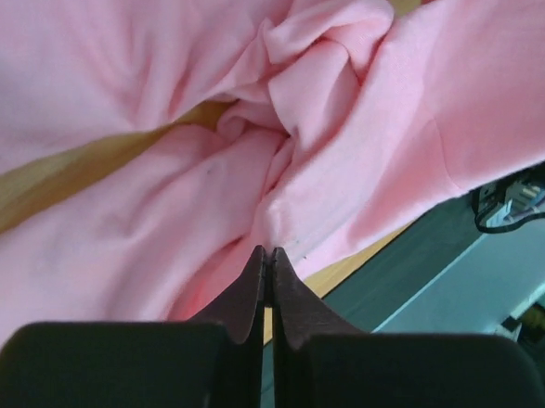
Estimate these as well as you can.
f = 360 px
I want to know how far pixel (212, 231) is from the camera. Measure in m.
Approximately 0.172 meters.
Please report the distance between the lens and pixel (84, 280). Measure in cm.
Close to 18.1 centimeters.
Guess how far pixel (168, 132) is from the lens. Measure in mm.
176 millimeters, roughly.
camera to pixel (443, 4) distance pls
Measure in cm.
14.3 centimeters, roughly.
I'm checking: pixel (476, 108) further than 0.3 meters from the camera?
No
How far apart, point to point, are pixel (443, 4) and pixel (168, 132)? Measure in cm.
Looks like 13.1 centimeters.
